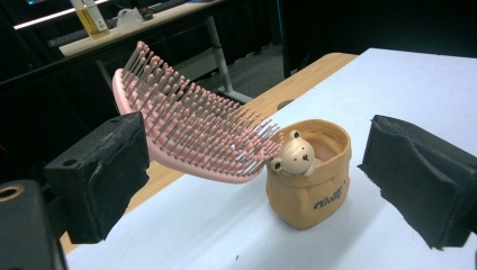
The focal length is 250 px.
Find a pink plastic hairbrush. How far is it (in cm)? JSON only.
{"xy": [191, 137], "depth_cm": 14.0}
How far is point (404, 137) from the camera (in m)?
0.075
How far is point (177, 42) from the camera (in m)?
1.652
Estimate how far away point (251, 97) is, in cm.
178.5
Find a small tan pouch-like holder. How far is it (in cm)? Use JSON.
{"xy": [305, 198], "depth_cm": 21.3}
